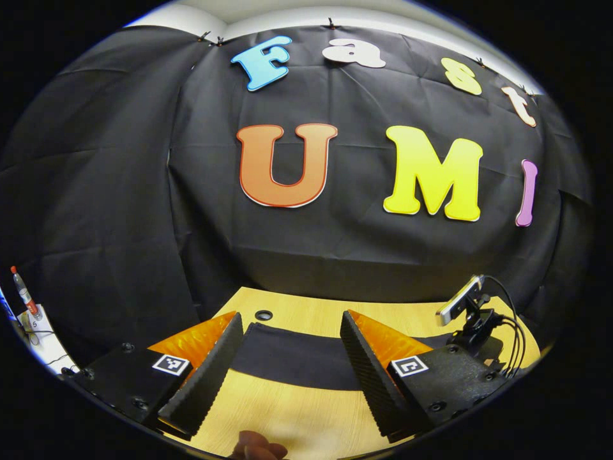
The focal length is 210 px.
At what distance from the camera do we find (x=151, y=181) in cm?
44.7

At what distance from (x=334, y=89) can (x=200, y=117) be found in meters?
0.413

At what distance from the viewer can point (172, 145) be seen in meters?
0.483

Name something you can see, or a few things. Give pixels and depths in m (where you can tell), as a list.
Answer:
- jeans (299, 361): 0.331 m
- stand (470, 305)
- bottle (23, 293)
- table (287, 415)

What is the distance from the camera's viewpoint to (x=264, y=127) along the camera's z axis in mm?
503

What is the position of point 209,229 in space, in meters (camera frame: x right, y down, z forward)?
(-0.292, -0.004, 0.564)

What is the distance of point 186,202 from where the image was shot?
54.0 cm

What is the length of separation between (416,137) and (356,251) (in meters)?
0.376

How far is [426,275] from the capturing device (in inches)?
20.05

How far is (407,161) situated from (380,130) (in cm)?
11.6

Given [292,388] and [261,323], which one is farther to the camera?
[261,323]

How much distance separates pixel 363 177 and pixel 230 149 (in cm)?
38.9

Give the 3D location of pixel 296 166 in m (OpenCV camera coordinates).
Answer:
(-0.025, -0.190, 0.513)

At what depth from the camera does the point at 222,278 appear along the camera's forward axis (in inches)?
24.24

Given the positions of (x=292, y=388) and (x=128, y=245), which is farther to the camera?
(x=128, y=245)

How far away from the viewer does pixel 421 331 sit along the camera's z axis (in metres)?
0.419

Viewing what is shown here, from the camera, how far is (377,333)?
101 mm

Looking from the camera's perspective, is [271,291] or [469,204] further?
[271,291]
